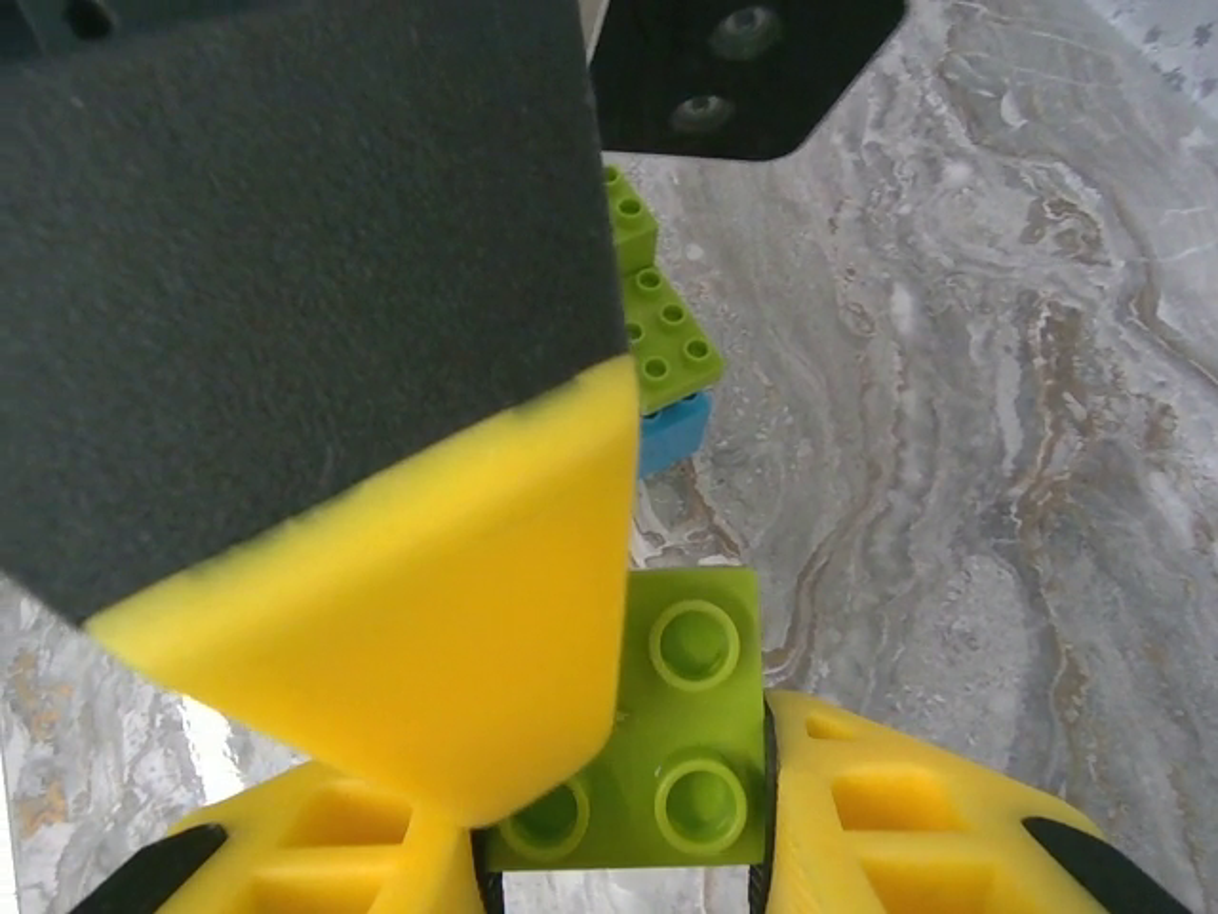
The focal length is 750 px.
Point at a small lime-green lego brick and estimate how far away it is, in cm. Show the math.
Location: (678, 362)
Edges: (631, 274), (686, 394)
Span in the image = √((686 - 631)² + (394 - 274)²) = 132 px
Actual span ≈ 4.7 cm
Depth = focal length × actual span / span in the image = 750 × 4.7 / 132 = 26.7 cm
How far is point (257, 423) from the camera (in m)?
0.041
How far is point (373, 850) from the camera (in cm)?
6.0
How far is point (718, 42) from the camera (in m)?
0.106
